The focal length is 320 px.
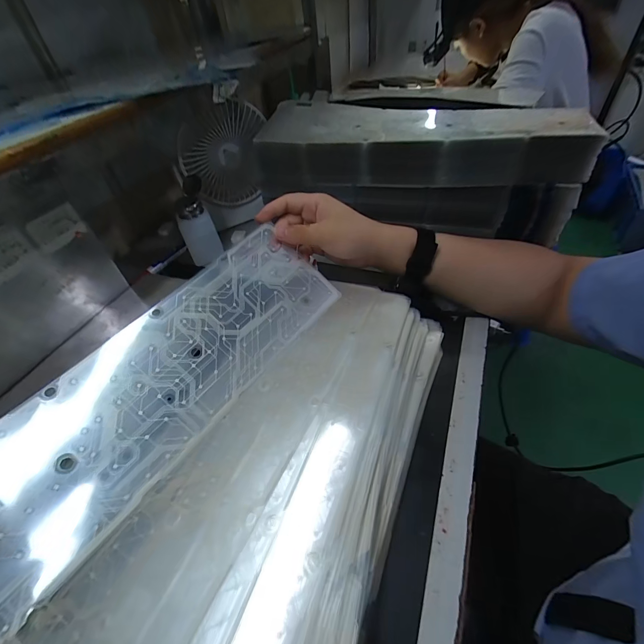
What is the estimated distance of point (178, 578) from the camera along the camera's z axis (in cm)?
21.3

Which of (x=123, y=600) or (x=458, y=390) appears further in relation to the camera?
(x=458, y=390)

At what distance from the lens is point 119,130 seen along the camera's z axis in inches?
12.03

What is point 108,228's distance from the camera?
627 millimetres

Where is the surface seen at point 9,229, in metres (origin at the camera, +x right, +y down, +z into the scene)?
(-0.338, -0.099, 0.348)

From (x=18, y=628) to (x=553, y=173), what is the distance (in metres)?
0.62

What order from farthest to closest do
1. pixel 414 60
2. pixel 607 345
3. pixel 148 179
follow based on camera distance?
pixel 414 60
pixel 148 179
pixel 607 345

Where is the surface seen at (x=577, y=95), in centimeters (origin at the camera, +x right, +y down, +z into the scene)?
(67.6, -59.9, 85.3)

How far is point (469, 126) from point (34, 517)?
0.60 m

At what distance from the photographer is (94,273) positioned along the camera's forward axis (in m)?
0.43

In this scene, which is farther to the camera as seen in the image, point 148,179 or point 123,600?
point 148,179

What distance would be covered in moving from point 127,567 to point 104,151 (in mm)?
345

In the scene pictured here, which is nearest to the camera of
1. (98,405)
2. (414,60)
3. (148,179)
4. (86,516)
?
(86,516)

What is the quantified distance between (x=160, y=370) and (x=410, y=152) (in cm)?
39.4

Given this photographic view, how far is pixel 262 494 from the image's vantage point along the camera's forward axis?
243mm

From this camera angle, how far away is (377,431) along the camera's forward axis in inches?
10.68

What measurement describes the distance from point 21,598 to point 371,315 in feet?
1.14

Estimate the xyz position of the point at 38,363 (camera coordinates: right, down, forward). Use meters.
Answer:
(-0.349, 0.052, 0.397)

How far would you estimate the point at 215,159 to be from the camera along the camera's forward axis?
54.5 centimetres

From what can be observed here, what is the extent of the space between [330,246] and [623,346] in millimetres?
290

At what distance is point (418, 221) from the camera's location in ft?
1.58

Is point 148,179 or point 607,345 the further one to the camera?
point 148,179

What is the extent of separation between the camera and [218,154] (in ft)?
1.77
